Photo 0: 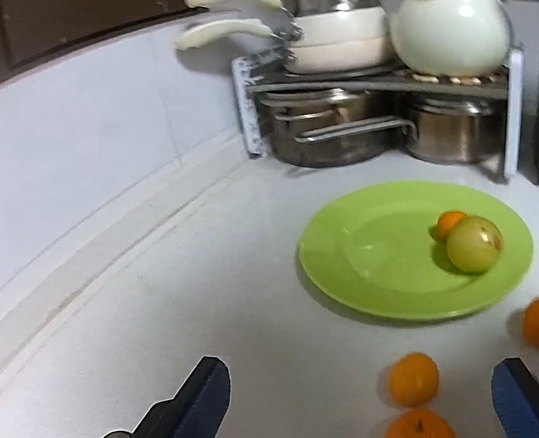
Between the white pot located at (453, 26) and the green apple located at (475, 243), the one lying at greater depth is the white pot.
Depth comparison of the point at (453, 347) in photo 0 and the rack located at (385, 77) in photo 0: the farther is the rack located at (385, 77) in photo 0.
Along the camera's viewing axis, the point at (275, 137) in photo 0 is 60.0 cm out.
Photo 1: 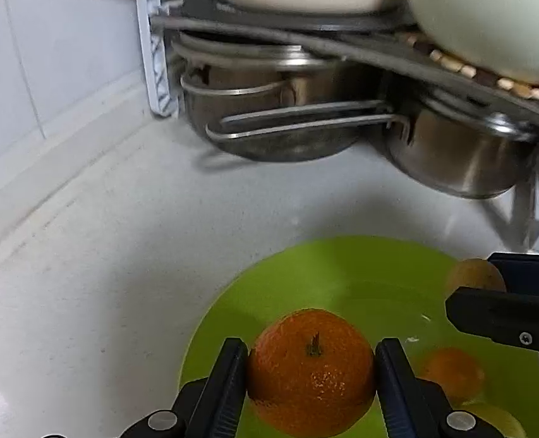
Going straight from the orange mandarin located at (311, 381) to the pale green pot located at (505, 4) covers 22.5 cm.
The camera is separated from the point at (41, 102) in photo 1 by 30.0 cm.
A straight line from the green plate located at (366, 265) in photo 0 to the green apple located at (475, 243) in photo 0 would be 10.4 cm long.
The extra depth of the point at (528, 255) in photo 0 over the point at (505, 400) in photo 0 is 20.3 cm.
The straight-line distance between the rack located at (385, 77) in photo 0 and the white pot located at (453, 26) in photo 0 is 11.7 cm.
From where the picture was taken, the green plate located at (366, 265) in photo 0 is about 35.3 cm away.
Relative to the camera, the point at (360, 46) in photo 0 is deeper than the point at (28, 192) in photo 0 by 11.0 cm.
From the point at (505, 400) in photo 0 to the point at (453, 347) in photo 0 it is 18.7 cm.
